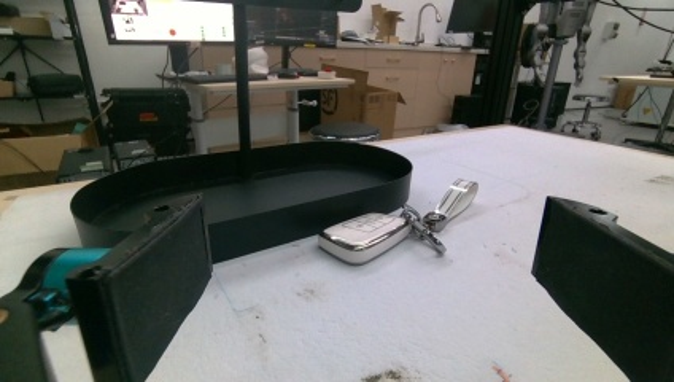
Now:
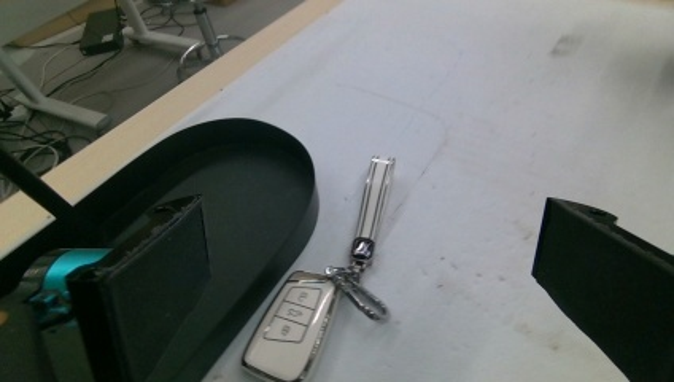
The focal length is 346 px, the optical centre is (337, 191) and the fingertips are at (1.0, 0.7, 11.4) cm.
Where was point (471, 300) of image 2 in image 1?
[523, 267]
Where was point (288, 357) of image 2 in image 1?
[356, 236]
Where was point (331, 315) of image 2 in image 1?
[398, 232]
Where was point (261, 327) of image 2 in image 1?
[341, 222]
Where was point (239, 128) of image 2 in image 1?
[360, 152]
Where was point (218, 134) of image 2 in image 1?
[344, 156]
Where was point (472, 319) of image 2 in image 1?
[521, 276]
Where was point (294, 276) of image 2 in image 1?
[376, 212]
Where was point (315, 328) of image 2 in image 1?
[383, 230]
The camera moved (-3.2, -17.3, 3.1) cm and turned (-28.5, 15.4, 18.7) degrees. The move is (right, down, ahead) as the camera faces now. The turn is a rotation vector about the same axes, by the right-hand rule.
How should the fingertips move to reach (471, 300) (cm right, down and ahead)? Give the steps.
Same point in image 1: (523, 267)
Lens distortion: small
With the camera's turn undone = (523, 267) rotated by (28.5, -15.4, -18.7) degrees = (408, 47)
Parallax in y = 47 - 300 = -253 px
Pixels from centre = 47 - 191 = -144 px
Depth = (focal length · move down - pixels from centre · move ahead) / parallax = (346 · (-17.3) - (-144) · 3.1) / (-253) = (-5985.8 - (-446.4)) / (-253) = -5539.4 / (-253) = 21.9 cm
Right of the camera = (x - centre x) · depth / focal length = (471 - 337) · 21.9 / 346 = 8.5 cm
Down from the camera = (y - centre y) · depth / focal length = (300 - 191) · 21.9 / 346 = 6.9 cm
From the fingertips = (right, down, depth) - fingertips = (8.5, 6.9, 21.9) - (1.0, 0.7, 11.4) = (7.5, 6.2, 10.5) cm
Would closing now pinch that exact spot? no
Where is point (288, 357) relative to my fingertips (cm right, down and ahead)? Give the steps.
Same point in image 1: (356, 236)
Lens distortion: small
With the camera's turn undone = (356, 236) rotated by (28.5, -15.4, -18.7) degrees = (244, 66)
Parallax in y = 66 - 357 = -291 px
Pixels from centre = 66 - 191 = -125 px
Depth = (focal length · move down - pixels from centre · move ahead) / parallax = (346 · (-17.3) - (-125) · 3.1) / (-291) = (-5985.8 - (-387.5)) / (-291) = -5598.3 / (-291) = 19.2 cm
Right of the camera = (x - centre x) · depth / focal length = (288 - 337) · 19.2 / 346 = -2.7 cm
Down from the camera = (y - centre y) · depth / focal length = (357 - 191) · 19.2 / 346 = 9.2 cm
From the fingertips = (right, down, depth) - fingertips = (-2.7, 9.2, 19.2) - (1.0, 0.7, 11.4) = (-3.7, 8.5, 7.8) cm
Would closing now pinch that exact spot? no
